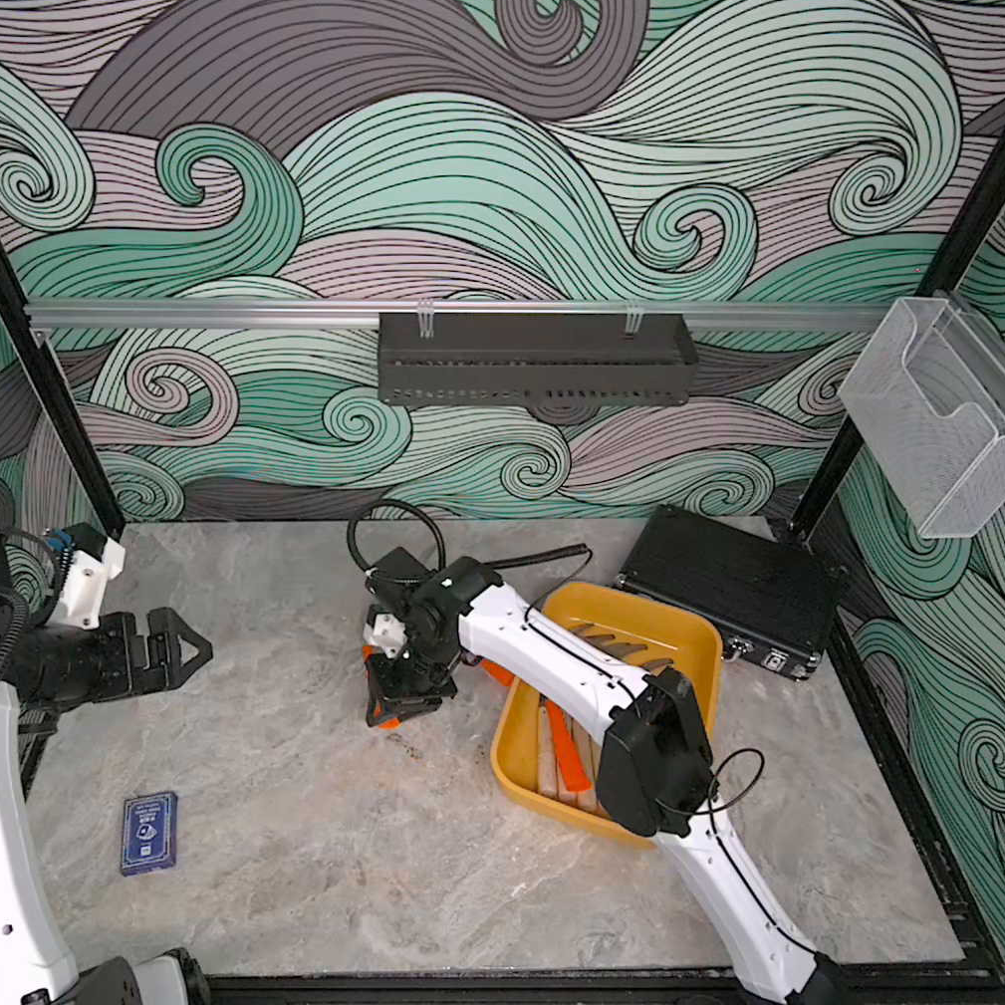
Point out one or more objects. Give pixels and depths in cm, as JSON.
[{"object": "black aluminium carrying case", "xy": [751, 575], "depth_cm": 110.2}, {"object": "blue playing card box", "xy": [149, 823], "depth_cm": 88.0}]
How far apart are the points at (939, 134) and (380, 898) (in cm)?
108.2
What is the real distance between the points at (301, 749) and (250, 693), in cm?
11.7
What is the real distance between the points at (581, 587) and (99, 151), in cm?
80.0
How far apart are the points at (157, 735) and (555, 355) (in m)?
0.746
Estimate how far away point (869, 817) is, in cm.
90.9
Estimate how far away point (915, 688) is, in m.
1.005
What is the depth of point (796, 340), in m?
1.019
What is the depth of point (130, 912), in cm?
83.3
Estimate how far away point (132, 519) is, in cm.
127.4
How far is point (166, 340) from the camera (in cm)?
102.0
